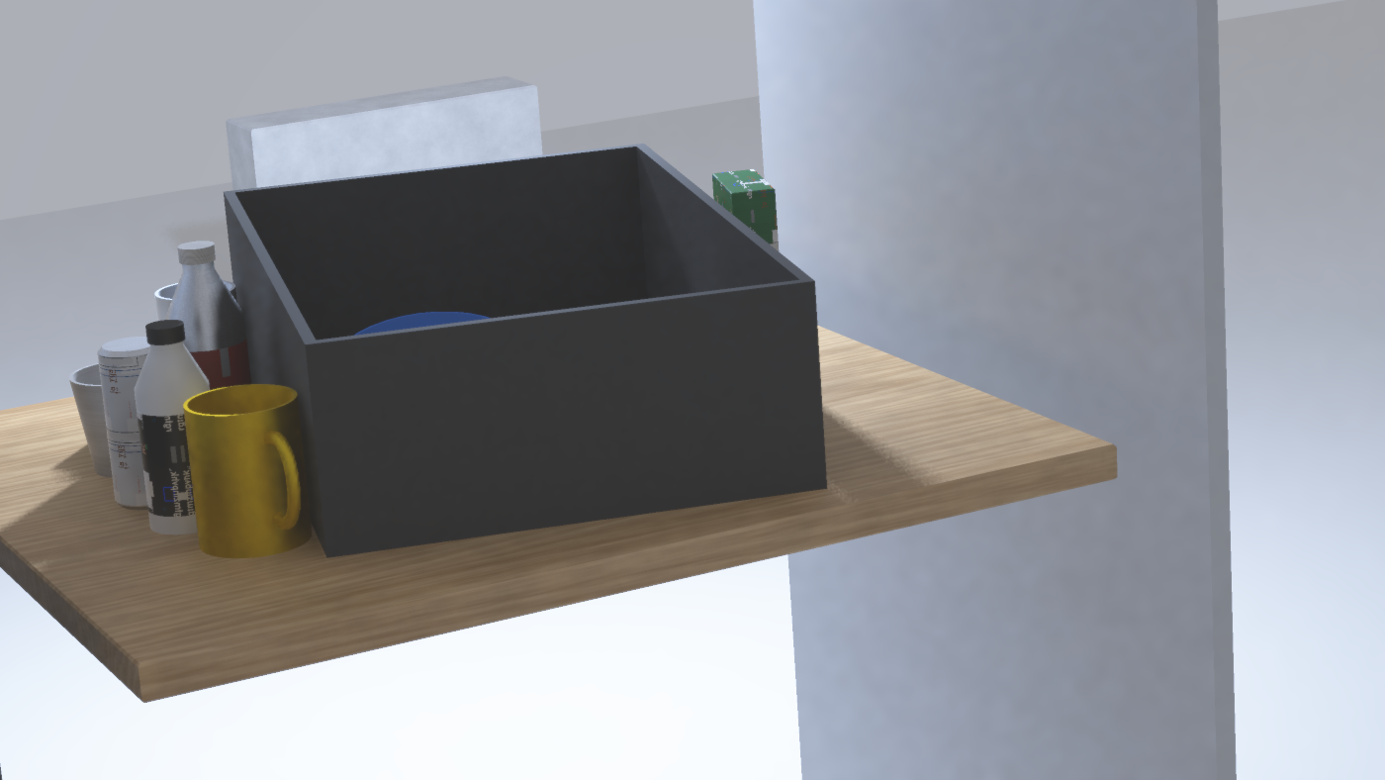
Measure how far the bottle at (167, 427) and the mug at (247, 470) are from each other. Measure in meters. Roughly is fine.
0.1 m
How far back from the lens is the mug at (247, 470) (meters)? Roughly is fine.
2.5 m
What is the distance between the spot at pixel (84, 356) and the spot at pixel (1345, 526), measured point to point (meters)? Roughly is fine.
2.5 m
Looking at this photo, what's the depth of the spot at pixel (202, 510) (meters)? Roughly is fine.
2.6 m
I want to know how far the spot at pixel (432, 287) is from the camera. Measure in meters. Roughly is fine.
3.1 m
